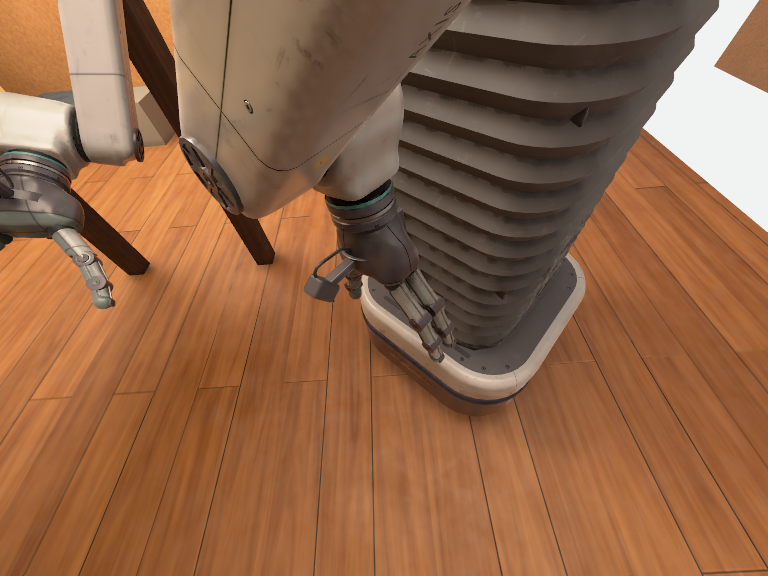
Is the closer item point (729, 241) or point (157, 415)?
point (157, 415)

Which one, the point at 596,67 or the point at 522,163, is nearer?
the point at 596,67

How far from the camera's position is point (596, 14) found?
0.21m

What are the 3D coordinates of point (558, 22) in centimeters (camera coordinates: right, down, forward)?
(12.7, -19.3, 21.6)

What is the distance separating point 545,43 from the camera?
22.3 cm

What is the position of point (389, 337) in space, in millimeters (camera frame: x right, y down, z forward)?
(14, 123, 736)

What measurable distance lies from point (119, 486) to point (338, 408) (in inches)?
22.41

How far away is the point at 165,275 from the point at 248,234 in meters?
0.43

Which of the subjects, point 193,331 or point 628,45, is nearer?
point 628,45

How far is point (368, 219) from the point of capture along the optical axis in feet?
0.79

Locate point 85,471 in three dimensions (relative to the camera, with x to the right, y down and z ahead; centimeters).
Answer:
(-77.7, 47.8, 77.4)

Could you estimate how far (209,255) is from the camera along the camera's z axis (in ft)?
4.02

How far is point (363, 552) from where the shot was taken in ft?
2.11

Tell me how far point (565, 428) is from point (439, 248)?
633 mm

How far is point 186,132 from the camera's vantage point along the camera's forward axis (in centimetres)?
15.0

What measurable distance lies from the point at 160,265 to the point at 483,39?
1.39 meters

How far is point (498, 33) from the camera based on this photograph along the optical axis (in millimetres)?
239

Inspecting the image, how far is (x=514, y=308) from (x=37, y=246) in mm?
1974

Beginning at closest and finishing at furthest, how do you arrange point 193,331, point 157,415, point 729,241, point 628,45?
point 628,45 < point 157,415 < point 193,331 < point 729,241

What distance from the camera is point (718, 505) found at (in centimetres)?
64.9

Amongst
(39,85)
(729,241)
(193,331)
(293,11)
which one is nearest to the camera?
(293,11)

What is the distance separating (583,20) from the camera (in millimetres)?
211

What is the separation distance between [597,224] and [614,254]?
0.531ft
